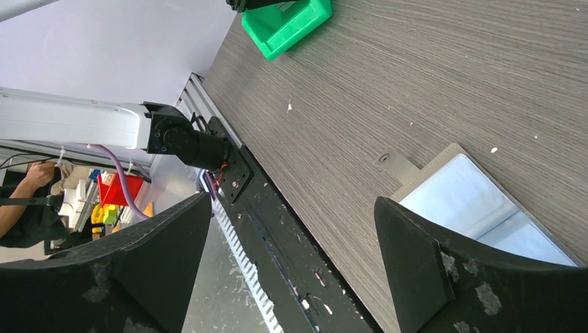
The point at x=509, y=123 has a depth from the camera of 0.245 m.
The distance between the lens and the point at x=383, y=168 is 0.319 m.
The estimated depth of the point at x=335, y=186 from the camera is 0.360 m.
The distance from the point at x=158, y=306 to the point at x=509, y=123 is 0.279 m.
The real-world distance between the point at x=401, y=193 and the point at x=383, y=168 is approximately 0.036 m.
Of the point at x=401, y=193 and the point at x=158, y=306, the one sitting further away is the point at x=401, y=193.
